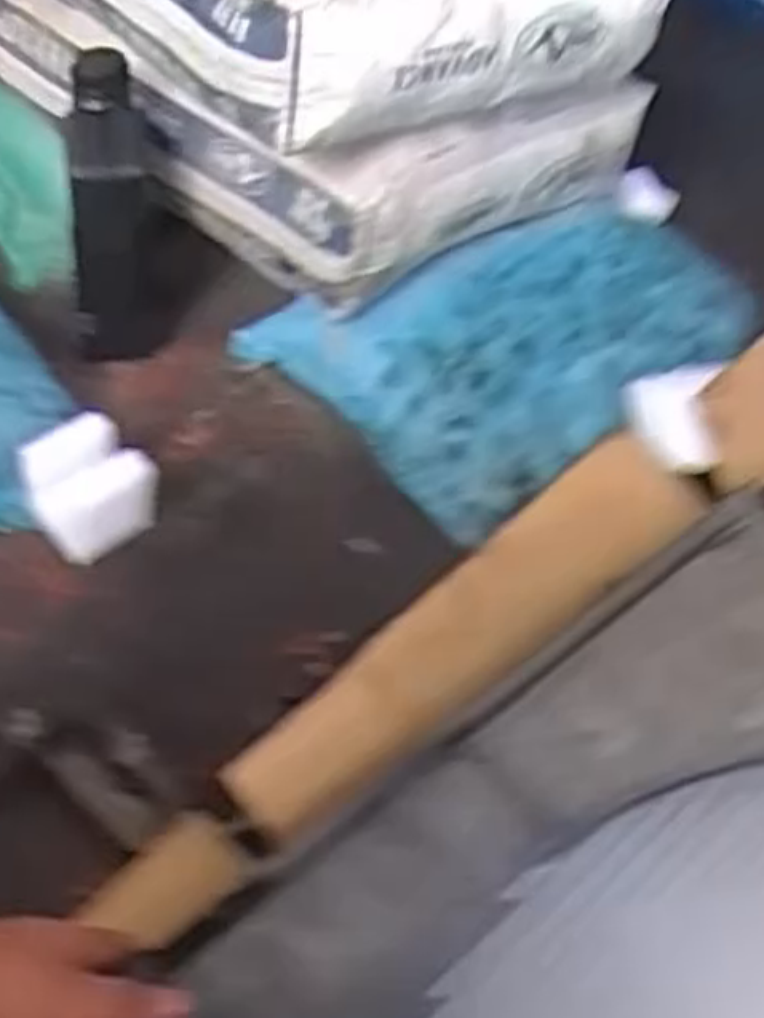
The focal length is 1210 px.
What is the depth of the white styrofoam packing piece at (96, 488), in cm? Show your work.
Edge pixels: (57, 425), (128, 542)
Real span ≈ 9.5 cm
Apparent span = √((128 − 57)² + (542 − 425)²) = 137 px
Distance from the camera = focal length × real span / apparent span = 1210 × 9.5 / 137 = 83.9 cm
